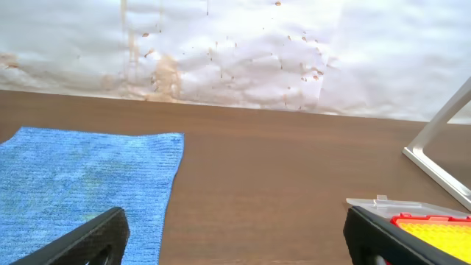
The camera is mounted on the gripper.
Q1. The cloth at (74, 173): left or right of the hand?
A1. Left.

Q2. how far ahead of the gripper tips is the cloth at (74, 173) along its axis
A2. About 7.8 inches.

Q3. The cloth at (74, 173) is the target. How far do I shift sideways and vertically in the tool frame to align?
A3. 9.5 inches left / 5.2 inches down.

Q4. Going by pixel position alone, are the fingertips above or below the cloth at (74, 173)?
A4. Below.

